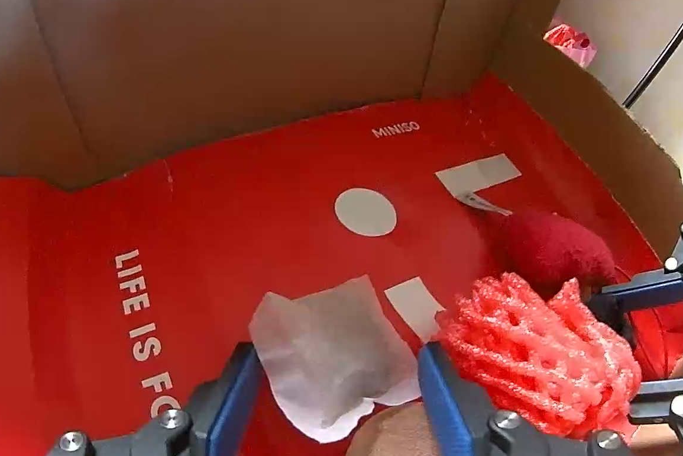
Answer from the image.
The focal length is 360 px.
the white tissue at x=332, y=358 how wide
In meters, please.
0.052 m
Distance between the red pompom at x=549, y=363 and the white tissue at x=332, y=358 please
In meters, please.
0.076 m
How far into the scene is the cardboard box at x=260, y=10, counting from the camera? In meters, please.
0.138 m
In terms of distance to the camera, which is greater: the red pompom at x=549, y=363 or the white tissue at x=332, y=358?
the white tissue
